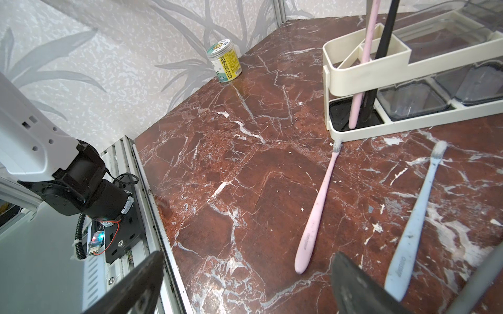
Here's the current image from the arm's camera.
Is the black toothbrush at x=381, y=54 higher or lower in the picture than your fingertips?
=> higher
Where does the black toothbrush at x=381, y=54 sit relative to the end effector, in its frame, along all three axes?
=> right 15.8cm, then up 9.7cm, then forward 17.6cm
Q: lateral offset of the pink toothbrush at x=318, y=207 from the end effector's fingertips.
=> right 9.2cm
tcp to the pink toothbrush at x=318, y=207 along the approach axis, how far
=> roughly 11.5cm
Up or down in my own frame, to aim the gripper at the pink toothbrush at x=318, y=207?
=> down
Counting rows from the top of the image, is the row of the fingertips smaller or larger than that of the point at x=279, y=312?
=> smaller
